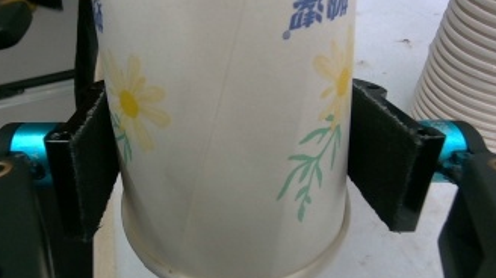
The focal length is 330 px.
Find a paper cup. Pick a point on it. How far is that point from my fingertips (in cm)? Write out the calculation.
Where the fingertips would meet: pixel (228, 136), depth ≈ 11.2 cm
Paper cup: pixel (226, 11), depth ≈ 6.1 cm
Forward = object depth - fingertip depth = 6.1 - 11.2 = -5.1 cm
Right of the fingertips ≈ -0.4 cm
Down from the fingertips ≈ -2.6 cm
Straight-line distance = √(forward² + right² + down²) = √((-5.1)² + (-0.4)² + (-2.6)²) = 5.7 cm
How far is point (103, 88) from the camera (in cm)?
9.9
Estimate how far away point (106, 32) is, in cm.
7.3
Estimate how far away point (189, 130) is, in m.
0.07
